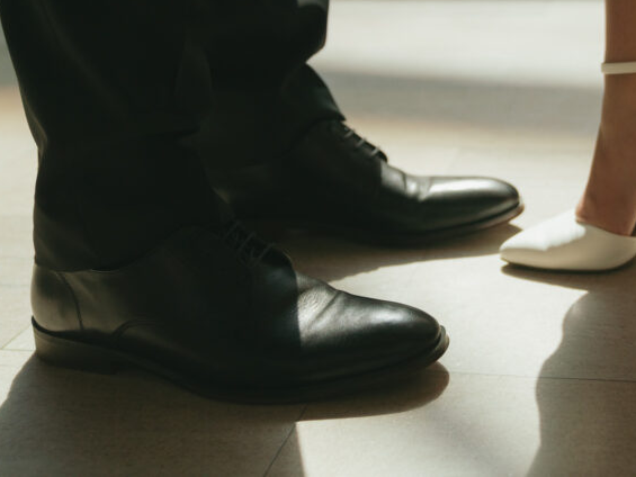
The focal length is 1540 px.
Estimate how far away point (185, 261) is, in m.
1.01
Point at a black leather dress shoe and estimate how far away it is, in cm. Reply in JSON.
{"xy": [226, 323], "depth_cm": 100.1}
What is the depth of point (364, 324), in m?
1.01
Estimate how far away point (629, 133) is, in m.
1.15
